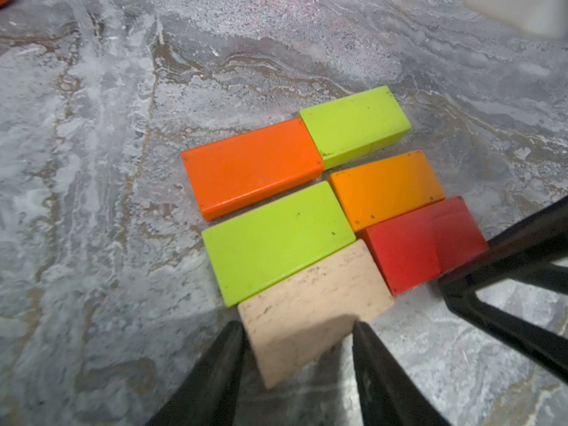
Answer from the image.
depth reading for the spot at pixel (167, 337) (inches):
3.6
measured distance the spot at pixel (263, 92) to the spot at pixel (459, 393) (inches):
6.1
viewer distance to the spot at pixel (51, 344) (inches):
3.4
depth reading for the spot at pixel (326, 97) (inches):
5.1
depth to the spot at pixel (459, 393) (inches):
3.8
